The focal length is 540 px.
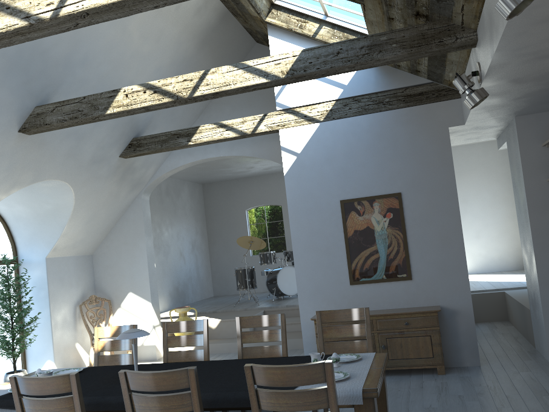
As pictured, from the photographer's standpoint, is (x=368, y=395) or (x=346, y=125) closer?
(x=368, y=395)

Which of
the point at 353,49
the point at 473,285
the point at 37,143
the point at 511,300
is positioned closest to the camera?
the point at 353,49

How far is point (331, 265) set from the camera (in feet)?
21.8

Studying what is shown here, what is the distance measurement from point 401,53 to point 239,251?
9.66 m

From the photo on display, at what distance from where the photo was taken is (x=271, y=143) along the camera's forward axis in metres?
8.25

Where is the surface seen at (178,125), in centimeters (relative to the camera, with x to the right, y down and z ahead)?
(-148, -124, 826)

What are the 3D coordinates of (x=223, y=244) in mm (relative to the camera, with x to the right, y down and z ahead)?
(-1334, 996, 13861)

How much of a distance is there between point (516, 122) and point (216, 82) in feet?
11.4

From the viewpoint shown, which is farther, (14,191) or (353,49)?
(14,191)

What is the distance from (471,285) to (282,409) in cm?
810

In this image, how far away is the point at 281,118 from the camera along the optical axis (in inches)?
272

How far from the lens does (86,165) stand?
7.05 meters

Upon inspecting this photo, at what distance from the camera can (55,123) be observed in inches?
216

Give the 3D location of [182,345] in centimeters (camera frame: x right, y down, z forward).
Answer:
(-86, 131, 501)

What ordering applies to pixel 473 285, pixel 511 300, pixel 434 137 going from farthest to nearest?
pixel 473 285 → pixel 511 300 → pixel 434 137

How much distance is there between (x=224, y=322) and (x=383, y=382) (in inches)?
219

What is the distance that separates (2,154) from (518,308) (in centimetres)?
694

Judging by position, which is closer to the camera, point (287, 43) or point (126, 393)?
point (126, 393)

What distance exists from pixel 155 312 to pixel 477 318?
208 inches

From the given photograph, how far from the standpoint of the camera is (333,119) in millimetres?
6740

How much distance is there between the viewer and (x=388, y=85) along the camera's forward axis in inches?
259

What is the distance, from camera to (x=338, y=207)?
666 cm

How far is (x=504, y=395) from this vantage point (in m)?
5.02
